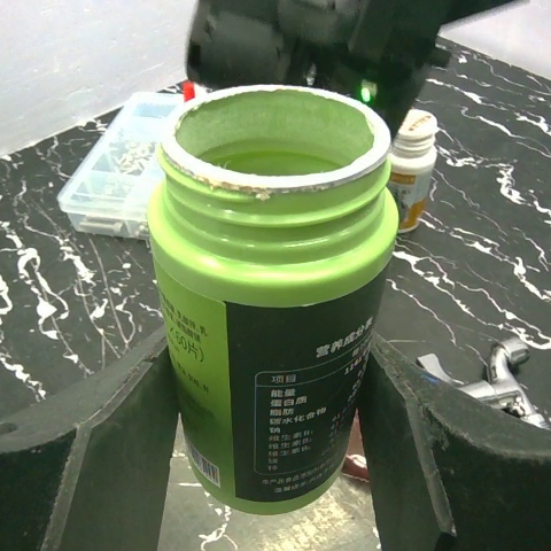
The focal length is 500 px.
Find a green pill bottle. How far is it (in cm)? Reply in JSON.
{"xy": [272, 218], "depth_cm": 7.7}
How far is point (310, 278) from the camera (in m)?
0.082
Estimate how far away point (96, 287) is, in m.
0.449
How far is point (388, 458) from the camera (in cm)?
10.7
